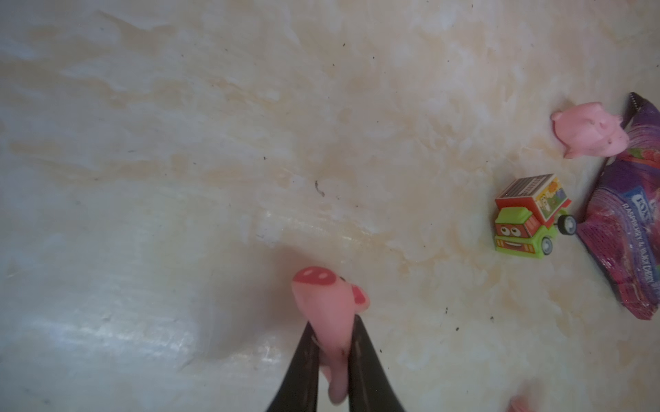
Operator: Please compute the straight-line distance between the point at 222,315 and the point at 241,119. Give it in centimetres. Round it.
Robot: Best guess: 9 centimetres.
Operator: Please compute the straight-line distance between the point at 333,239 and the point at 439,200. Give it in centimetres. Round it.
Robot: Best guess: 8 centimetres.
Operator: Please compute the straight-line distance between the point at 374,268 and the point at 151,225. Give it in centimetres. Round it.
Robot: Best guess: 12 centimetres.
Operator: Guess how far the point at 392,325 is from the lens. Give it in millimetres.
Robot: 143 millimetres, roughly.
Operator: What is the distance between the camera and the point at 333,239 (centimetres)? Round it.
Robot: Its depth is about 13 centimetres.
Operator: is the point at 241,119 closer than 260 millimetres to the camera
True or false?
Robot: true
